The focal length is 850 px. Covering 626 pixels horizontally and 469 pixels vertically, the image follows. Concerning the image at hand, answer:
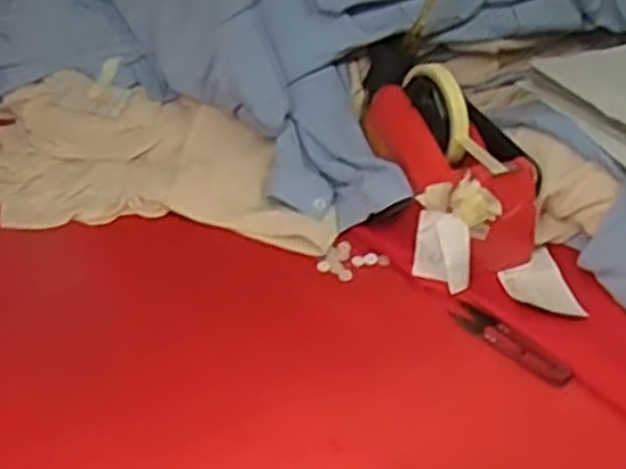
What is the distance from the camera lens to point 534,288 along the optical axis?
0.679 m

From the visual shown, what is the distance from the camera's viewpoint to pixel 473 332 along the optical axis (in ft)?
2.067

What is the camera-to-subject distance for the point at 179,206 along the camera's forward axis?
0.738 m

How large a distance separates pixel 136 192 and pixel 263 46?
0.173m

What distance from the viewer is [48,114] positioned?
809 mm

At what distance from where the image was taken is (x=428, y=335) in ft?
2.059

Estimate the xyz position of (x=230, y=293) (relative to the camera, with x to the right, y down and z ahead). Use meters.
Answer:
(-0.064, 0.046, 0.670)

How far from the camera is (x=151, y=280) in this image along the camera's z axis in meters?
0.680

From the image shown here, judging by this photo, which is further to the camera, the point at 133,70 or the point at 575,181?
the point at 133,70

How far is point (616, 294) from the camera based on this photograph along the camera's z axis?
0.655m

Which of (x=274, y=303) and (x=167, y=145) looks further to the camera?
(x=167, y=145)

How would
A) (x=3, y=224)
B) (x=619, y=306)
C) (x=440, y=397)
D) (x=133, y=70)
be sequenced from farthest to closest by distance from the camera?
(x=133, y=70), (x=3, y=224), (x=619, y=306), (x=440, y=397)

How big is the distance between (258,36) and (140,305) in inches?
10.51

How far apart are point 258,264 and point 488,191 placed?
0.193m

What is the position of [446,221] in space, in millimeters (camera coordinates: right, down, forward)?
(103, -10, 655)

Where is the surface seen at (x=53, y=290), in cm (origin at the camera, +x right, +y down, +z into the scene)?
(-20.5, 4.4, 67.5)

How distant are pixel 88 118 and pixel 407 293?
348 millimetres

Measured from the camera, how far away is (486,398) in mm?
584

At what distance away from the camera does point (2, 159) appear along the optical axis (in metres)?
0.777

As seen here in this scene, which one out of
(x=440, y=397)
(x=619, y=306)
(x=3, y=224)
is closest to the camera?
(x=440, y=397)

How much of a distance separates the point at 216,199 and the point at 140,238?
7.3 centimetres

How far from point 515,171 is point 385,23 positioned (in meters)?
0.199

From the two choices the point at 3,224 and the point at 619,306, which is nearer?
the point at 619,306
